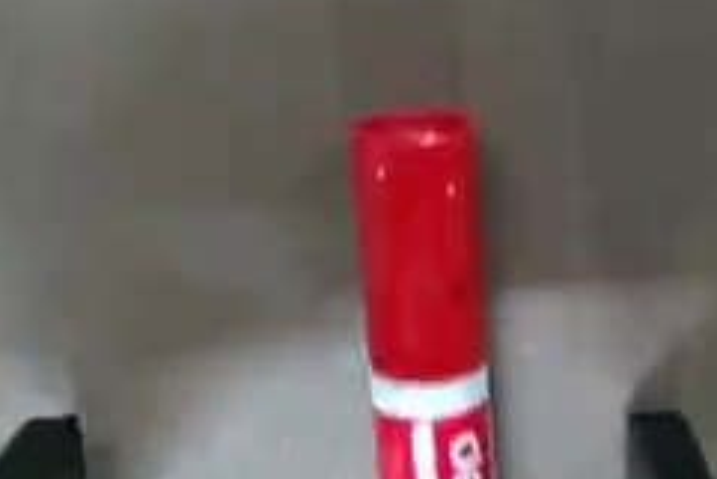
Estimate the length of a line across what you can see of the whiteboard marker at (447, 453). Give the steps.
Real size: about 1.4 cm
Edges: (379, 458), (492, 450)
Apparent size = sqrt((492 - 379)^2 + (458 - 450)^2) = 113 px
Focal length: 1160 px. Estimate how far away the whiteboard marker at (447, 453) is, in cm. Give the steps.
Depth = focal length * real size / apparent size = 1160 * 1.4 / 113 = 14.4 cm
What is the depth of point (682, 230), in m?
0.141
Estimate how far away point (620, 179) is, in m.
0.141
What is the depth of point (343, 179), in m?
0.144
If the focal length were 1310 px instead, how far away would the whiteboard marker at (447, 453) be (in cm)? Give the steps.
Depth = focal length * real size / apparent size = 1310 * 1.4 / 113 = 16.2 cm
